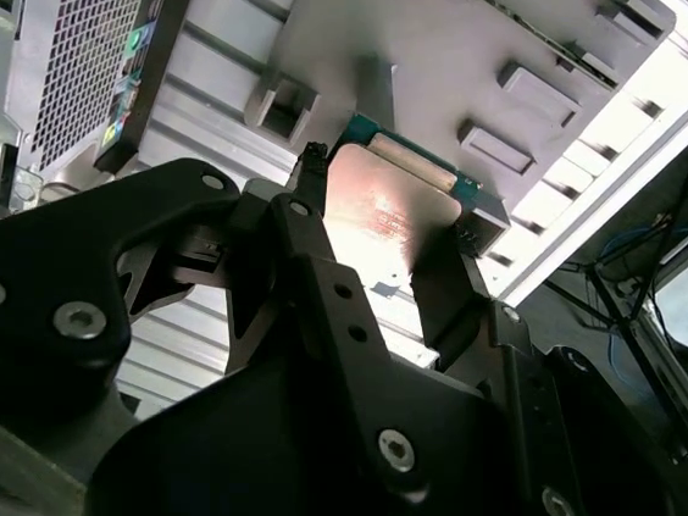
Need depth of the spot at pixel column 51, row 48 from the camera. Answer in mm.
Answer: 195 mm.
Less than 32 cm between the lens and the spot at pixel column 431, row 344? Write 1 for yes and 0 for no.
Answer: 1
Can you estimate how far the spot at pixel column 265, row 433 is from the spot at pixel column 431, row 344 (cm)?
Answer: 8 cm.
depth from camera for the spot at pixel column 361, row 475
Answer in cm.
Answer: 6 cm.
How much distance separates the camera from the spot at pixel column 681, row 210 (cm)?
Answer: 127 cm.
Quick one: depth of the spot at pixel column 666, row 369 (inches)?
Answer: 45 in.
